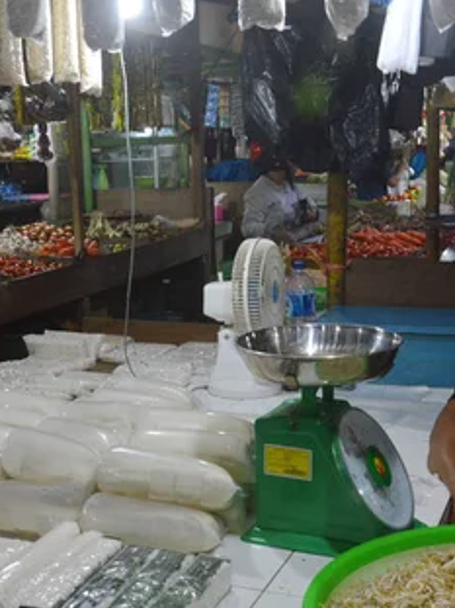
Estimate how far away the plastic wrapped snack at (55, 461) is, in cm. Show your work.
Endpoints: (2, 449), (96, 471)
Real size ≈ 26.9 cm
Size in pixels = √((96 - 2)² + (471 - 449)²) = 97 px
Focal length ≈ 800 px
Distance = focal length × real size / size in pixels = 800 × 26.9 / 97 = 221.9 cm
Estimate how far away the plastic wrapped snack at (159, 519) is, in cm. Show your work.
Endpoints: (80, 512), (223, 536)
Real size ≈ 37.8 cm
Size in pixels = √((223 - 80)² + (536 - 512)²) = 145 px
Distance = focal length × real size / size in pixels = 800 × 37.8 / 145 = 208.6 cm
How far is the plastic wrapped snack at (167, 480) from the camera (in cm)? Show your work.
Endpoints: (97, 465), (239, 491)
Real size ≈ 38.1 cm
Size in pixels = √((239 - 97)² + (491 - 465)²) = 144 px
Distance = focal length × real size / size in pixels = 800 × 38.1 / 144 = 211.7 cm
